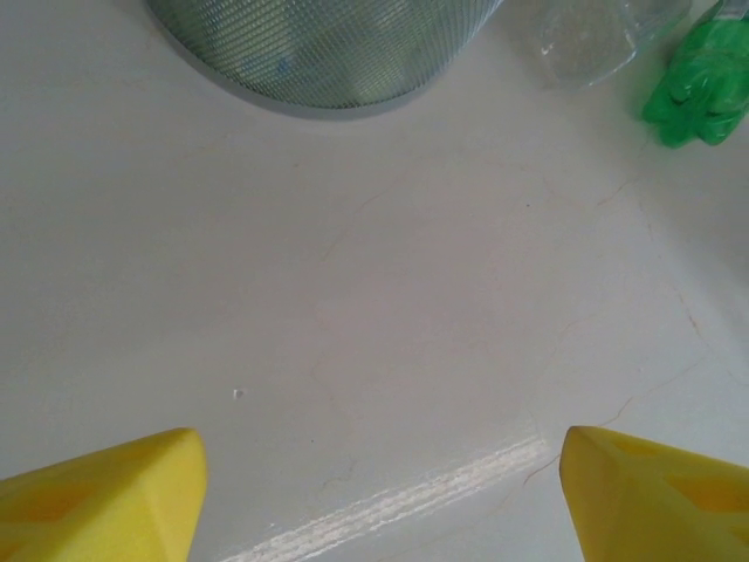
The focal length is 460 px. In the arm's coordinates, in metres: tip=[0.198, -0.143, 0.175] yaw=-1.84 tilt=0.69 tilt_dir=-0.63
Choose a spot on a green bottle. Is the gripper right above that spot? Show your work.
Green bottle: at (700, 82)
Spot straight below the gripper: (297, 401)
Offset right in the picture ≈ 0.247 m
Offset up in the picture ≈ 0.196 m
Picture right, in the arm's axes = (cos(yaw), sin(yaw)) = (cos(-1.84), sin(-1.84)) = (-0.266, -0.964)
Picture up, in the arm's axes = (-sin(yaw), cos(yaw)) = (0.964, -0.266)
Move = offset right × picture right + offset up × picture up = 0.247 × (-0.266, -0.964) + 0.196 × (0.964, -0.266) = (0.123, -0.290) m
Goal = tip + move = (0.198, -0.143) + (0.123, -0.290) = (0.321, -0.433) m
Distance to move = √(0.123² + (-0.290)²) = 0.315 m
Lined up (within 0.02 m)? 0.315 ≥ 0.02, so no
